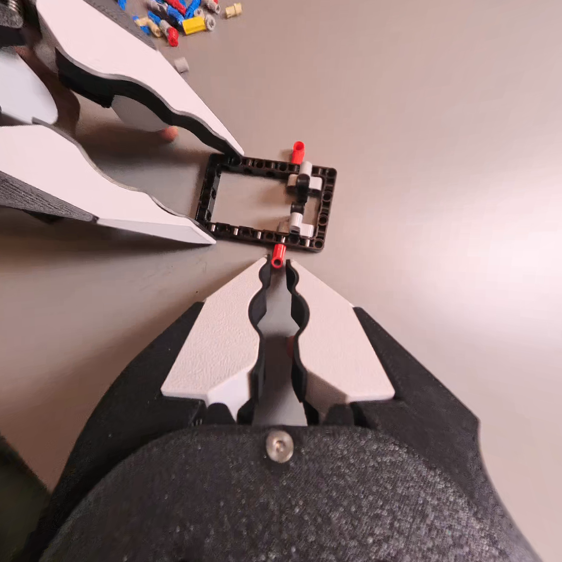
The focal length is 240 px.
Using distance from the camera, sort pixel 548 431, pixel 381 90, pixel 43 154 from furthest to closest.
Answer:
pixel 381 90 > pixel 548 431 > pixel 43 154

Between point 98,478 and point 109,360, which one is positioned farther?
point 109,360

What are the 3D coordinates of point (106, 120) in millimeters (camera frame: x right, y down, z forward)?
(-135, -124, 182)

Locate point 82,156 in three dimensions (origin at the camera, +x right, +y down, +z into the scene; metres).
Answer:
(-0.088, -0.055, 0.105)

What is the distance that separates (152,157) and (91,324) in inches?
5.07

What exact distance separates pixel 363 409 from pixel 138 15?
0.31 metres

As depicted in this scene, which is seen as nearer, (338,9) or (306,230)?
(306,230)

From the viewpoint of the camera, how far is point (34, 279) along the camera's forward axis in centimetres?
17.2

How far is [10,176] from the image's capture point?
0.09 meters

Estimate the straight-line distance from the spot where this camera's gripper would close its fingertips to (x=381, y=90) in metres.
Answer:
0.14

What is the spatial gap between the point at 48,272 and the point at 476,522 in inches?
9.72

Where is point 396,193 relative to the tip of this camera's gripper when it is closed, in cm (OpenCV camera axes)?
(7.7, -4.4, 0.6)

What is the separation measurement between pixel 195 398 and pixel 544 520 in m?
0.21

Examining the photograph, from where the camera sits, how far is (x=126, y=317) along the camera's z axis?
0.539 ft

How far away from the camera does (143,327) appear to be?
162mm

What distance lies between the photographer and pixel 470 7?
0.551 feet

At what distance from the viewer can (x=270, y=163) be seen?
6.35 inches

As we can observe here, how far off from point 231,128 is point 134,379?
17.6cm

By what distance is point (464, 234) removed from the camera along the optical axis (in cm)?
15.2

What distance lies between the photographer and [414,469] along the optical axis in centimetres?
4.6

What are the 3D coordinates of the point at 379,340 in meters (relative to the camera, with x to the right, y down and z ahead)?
(0.033, 0.020, 0.079)

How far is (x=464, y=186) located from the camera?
155 mm

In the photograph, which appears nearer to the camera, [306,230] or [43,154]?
[43,154]

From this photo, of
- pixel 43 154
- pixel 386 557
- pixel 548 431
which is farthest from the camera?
pixel 548 431

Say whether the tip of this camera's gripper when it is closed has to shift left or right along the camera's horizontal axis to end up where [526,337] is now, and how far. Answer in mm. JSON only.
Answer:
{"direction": "right", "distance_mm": 148}

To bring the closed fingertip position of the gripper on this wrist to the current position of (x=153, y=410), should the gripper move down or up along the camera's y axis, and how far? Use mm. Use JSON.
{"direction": "down", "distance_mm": 47}
